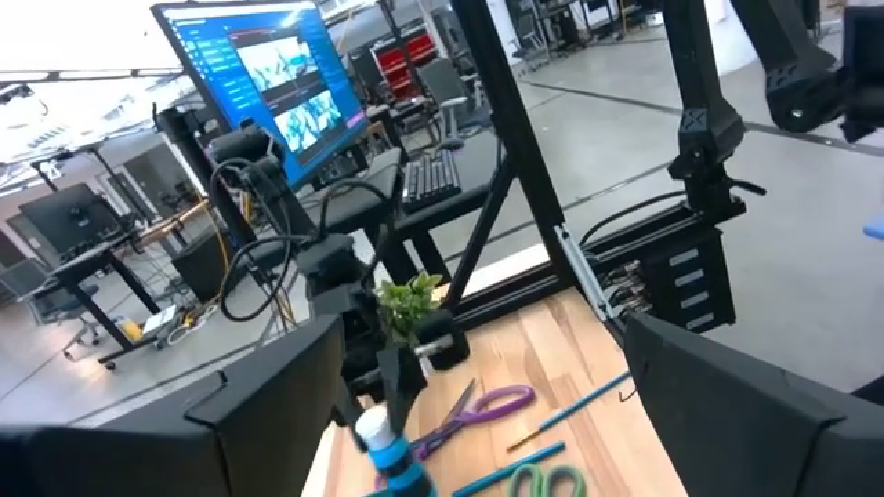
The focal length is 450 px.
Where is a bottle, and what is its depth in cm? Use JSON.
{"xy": [401, 460], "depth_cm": 36.3}
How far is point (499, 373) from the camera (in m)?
0.603
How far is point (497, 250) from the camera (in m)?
2.689
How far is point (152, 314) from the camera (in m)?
4.569
